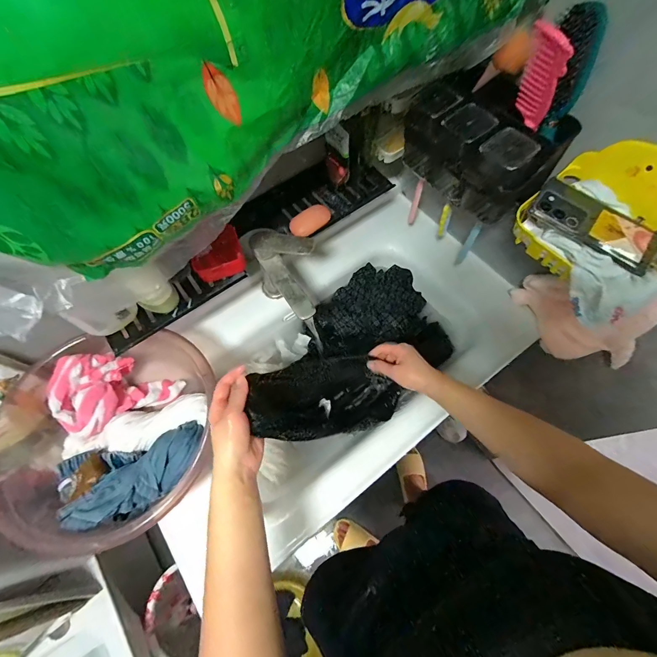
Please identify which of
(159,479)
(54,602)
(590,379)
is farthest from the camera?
(54,602)

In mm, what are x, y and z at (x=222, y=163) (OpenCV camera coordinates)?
(-108, -169, 345)

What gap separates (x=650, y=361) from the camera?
568 mm

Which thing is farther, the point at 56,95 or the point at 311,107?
the point at 311,107

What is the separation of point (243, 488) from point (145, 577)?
2.909ft

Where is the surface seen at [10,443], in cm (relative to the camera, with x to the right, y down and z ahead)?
(-51.7, 18.7, 54.7)

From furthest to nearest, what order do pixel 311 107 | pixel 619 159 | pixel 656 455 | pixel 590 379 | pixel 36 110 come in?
pixel 656 455 → pixel 590 379 → pixel 619 159 → pixel 311 107 → pixel 36 110

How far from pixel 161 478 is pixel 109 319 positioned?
0.26 metres

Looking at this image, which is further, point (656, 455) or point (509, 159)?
point (656, 455)

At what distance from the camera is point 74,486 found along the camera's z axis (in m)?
0.53

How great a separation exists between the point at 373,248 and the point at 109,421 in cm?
64.6

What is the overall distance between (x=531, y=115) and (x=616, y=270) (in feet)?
0.76

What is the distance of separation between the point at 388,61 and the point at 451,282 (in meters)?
0.47

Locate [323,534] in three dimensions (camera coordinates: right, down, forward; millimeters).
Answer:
(-17, 744, 1215)

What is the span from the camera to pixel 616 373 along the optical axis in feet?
2.02

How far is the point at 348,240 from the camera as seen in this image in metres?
0.80

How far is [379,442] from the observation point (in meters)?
0.62

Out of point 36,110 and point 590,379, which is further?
point 590,379

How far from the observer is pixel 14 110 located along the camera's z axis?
0.22 m

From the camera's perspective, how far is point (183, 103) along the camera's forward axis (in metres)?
0.29

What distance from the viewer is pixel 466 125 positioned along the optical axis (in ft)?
1.59

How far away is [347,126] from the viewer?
0.56 m

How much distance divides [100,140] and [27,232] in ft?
0.33
